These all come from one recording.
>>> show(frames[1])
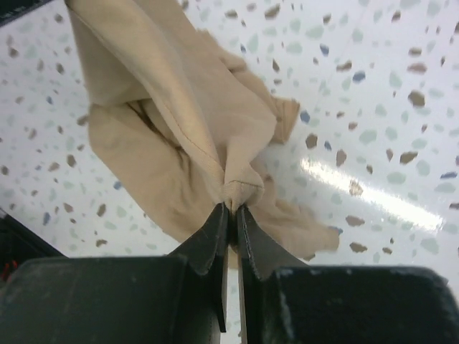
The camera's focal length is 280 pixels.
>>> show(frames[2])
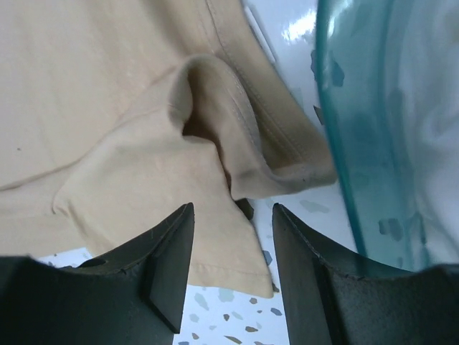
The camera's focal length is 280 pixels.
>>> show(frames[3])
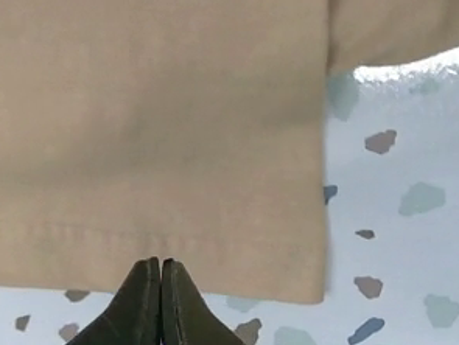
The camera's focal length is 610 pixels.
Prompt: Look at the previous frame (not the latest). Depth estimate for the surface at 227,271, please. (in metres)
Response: 0.237 m

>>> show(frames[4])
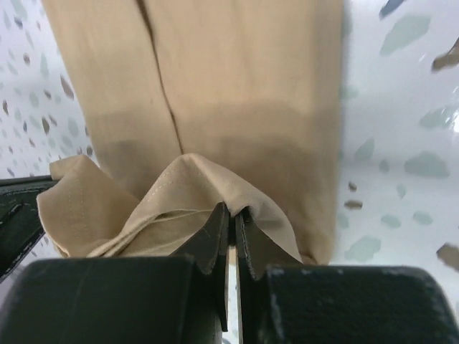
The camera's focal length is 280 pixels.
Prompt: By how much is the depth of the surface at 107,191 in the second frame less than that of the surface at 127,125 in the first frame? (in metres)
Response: 0.152 m

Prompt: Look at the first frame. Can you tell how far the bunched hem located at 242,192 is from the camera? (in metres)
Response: 0.142 m

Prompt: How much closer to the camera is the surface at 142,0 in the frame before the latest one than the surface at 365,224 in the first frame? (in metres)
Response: 0.148 m

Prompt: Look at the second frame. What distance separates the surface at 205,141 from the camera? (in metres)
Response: 0.168 m

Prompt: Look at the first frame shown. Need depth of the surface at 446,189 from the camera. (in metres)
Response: 0.311 m

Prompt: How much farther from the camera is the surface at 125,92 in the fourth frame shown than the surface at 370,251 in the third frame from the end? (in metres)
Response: 0.044 m

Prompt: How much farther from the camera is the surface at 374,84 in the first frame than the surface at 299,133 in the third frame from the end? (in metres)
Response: 0.179 m

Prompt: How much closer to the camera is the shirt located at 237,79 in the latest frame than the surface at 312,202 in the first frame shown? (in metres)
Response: 0.173 m

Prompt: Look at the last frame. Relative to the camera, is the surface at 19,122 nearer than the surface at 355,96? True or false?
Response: false

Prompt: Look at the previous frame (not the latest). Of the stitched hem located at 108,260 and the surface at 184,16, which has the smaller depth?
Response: the surface at 184,16

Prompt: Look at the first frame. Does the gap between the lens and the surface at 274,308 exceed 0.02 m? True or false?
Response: true

